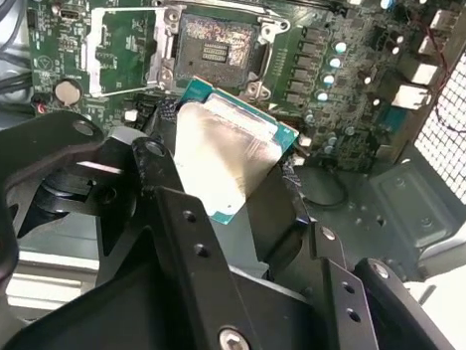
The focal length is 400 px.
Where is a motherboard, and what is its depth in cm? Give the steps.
Position in the image: (300, 27)
Endpoints: (31, 55), (435, 55)
Apparent span = 435 - 31 = 404 px
True span ≈ 30.5 cm
Distance from the camera = focal length · true span / apparent span = 400 · 30.5 / 404 = 30.2 cm
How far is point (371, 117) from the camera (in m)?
0.333
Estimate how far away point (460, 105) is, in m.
0.260
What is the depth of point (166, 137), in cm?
12.7
